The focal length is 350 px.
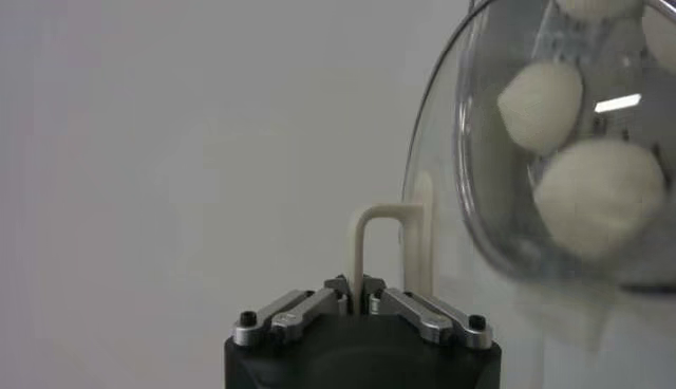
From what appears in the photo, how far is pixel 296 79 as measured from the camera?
539 mm

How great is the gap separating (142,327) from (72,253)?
165 millimetres

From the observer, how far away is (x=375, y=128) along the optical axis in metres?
0.543

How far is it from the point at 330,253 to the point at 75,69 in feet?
1.640

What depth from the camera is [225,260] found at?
0.558 metres

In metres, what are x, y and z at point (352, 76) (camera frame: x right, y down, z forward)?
(0.019, -0.184, 0.537)

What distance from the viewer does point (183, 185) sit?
0.553 meters

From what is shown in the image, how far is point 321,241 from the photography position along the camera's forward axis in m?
0.552

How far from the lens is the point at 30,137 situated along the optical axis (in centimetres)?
55.3

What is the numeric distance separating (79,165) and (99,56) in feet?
0.578

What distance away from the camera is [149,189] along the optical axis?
1.813 feet

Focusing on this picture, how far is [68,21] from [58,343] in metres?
0.518

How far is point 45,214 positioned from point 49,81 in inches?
8.33

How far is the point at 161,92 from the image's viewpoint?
0.546m

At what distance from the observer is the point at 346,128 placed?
0.545 m

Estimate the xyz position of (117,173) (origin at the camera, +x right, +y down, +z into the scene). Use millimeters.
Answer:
(-355, -35, 551)

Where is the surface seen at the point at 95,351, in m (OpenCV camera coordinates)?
(-0.401, 0.255, 0.564)

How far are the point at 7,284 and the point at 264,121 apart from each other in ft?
1.645
